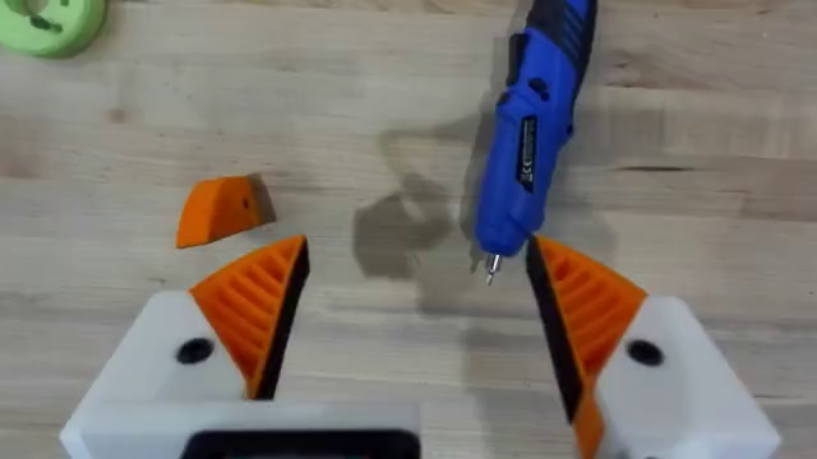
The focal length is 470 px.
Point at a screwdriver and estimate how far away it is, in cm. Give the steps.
Pixel: (549, 56)
Opposite edges: (494, 132), (562, 146)
Span in the image = √((562 − 494)² + (146 − 132)²) = 69 px
Real span ≈ 4.7 cm
Depth = focal length × real span ÷ span in the image = 470 × 4.7 ÷ 69 = 32.0 cm
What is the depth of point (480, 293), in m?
0.37
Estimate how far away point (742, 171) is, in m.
0.35
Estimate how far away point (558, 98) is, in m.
0.31
